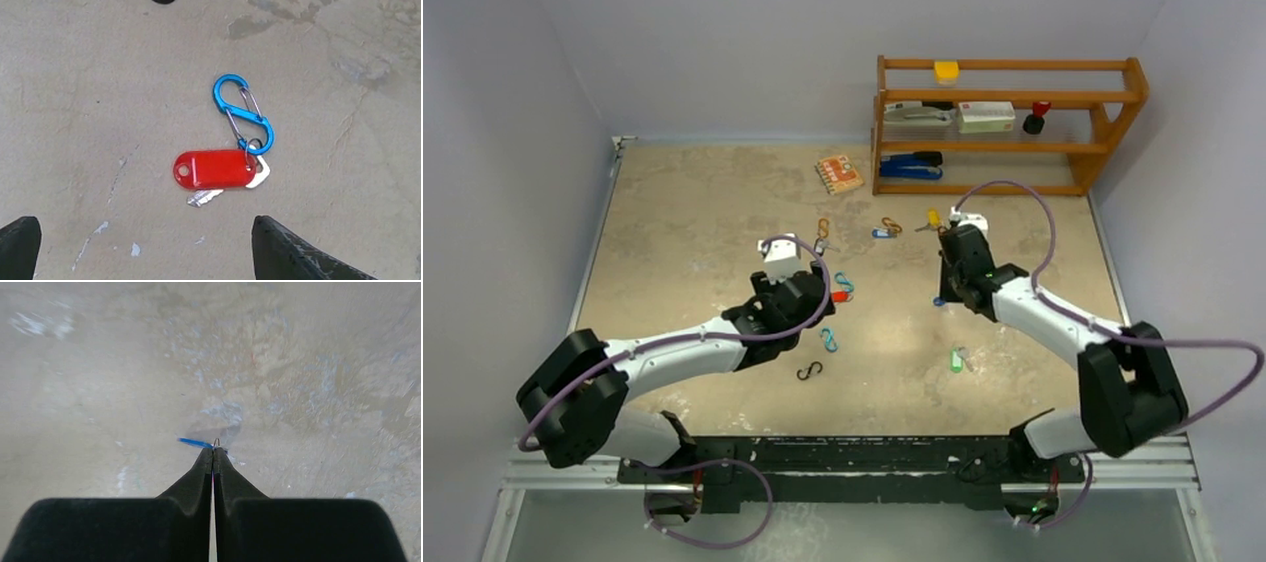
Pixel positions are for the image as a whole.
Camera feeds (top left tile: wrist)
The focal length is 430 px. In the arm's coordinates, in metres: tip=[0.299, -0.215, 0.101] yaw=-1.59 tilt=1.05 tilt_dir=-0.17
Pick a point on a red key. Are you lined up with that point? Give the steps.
Red key: at (218, 170)
Going straight down, the gripper lands at: (111, 231)
Offset right in the image ≈ 0.059 m
Offset up in the image ≈ 0.034 m
Image right, in the arm's axes = (cos(yaw), sin(yaw)) = (cos(-1.59), sin(-1.59)) = (-0.019, -1.000)
Image up, in the arm's axes = (-sin(yaw), cos(yaw)) = (1.000, -0.019)
Move = offset right · image right + offset up · image up = 0.059 · (-0.019, -1.000) + 0.034 · (1.000, -0.019) = (0.033, -0.060) m
Target = tip + move = (0.299, -0.215) + (0.033, -0.060) = (0.332, -0.275) m
Length of the move = √(0.033² + (-0.060)²) = 0.068 m
Lined up (within 0.02 m)? 0.068 ≥ 0.02, so no
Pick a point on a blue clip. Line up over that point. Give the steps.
Blue clip: at (243, 113)
Going straight down, the gripper lands at: (111, 231)
Offset right in the image ≈ 0.075 m
Offset up in the image ≈ 0.068 m
Image right, in the arm's axes = (cos(yaw), sin(yaw)) = (cos(-1.59), sin(-1.59)) = (-0.019, -1.000)
Image up, in the arm's axes = (-sin(yaw), cos(yaw)) = (1.000, -0.019)
Move = offset right · image right + offset up · image up = 0.075 · (-0.019, -1.000) + 0.068 · (1.000, -0.019) = (0.067, -0.076) m
Target = tip + move = (0.299, -0.215) + (0.067, -0.076) = (0.366, -0.291) m
Length of the move = √(0.067² + (-0.076)²) = 0.101 m
Lined up to begin with (within 0.02 m)? 0.101 ≥ 0.02, so no
